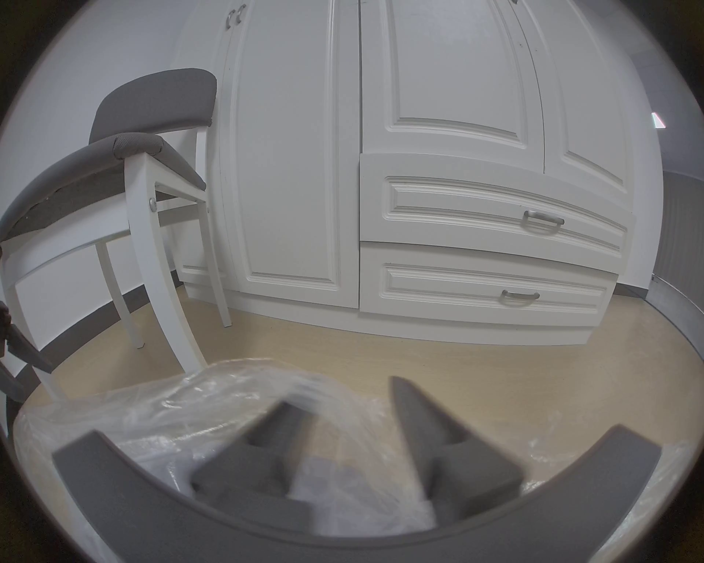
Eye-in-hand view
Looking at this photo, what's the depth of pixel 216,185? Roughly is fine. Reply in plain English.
In this image, the depth of pixel 216,185 is roughly 44 centimetres.
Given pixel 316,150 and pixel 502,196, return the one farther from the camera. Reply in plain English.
Given pixel 316,150 and pixel 502,196, the farther one from the lens is pixel 316,150.
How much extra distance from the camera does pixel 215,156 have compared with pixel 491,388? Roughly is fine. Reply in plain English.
Pixel 215,156 sits deeper in the scene than pixel 491,388, by 8 centimetres.
